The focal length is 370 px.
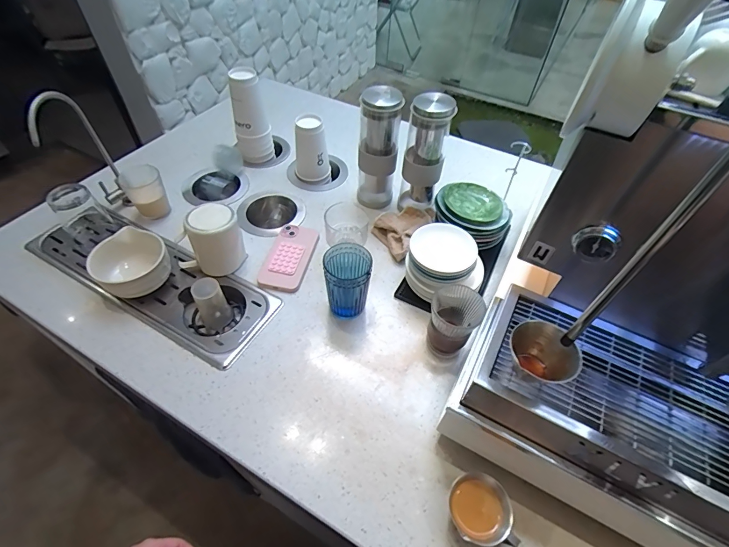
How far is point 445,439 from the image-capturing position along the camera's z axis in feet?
1.785

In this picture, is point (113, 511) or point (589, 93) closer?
point (589, 93)

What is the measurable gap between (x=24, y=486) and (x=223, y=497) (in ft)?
2.026

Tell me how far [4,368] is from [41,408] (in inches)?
9.84

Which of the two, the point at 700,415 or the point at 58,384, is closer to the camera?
the point at 700,415

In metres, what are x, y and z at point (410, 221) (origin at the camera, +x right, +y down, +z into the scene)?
(0.104, -0.116, 0.828)

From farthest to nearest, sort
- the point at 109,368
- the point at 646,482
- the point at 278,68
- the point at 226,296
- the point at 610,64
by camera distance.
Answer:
the point at 278,68 → the point at 226,296 → the point at 109,368 → the point at 646,482 → the point at 610,64

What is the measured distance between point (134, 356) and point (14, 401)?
1192 millimetres

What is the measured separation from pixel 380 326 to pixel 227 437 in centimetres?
29.6

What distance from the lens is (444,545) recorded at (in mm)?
462

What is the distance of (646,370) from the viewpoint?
44.8 centimetres

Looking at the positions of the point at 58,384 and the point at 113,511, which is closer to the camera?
the point at 113,511

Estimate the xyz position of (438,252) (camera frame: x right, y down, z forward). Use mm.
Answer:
(129, -37, 652)

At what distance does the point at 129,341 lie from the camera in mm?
617

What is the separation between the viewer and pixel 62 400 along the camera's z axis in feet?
4.375

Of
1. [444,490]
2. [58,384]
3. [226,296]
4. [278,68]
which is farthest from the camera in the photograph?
[278,68]

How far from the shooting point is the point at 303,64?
2234 millimetres

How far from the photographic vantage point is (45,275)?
694mm

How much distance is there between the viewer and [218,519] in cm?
109.9

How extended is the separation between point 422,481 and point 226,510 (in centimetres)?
87.5

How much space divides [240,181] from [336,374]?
21.17 inches

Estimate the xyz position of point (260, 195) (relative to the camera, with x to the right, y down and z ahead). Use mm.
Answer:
(-243, -182, 869)

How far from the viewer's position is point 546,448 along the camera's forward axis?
42.4 centimetres
